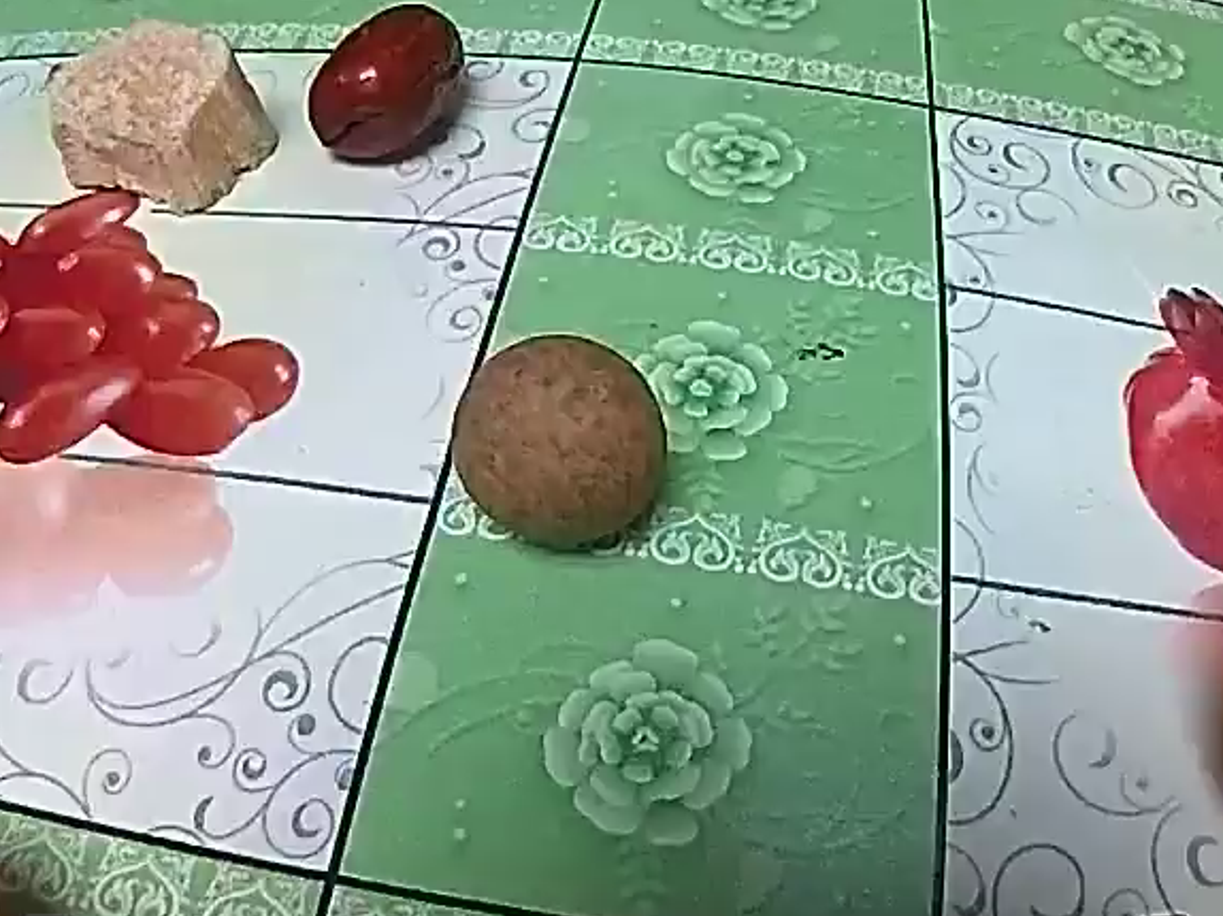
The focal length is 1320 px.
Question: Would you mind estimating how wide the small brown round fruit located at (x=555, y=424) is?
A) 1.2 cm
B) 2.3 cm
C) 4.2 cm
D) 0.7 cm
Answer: B

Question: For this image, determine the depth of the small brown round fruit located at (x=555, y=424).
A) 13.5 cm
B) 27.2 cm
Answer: A

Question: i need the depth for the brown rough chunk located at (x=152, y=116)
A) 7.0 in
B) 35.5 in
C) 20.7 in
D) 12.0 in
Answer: A

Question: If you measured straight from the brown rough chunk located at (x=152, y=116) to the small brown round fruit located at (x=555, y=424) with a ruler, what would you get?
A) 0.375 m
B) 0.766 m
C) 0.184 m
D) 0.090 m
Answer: D

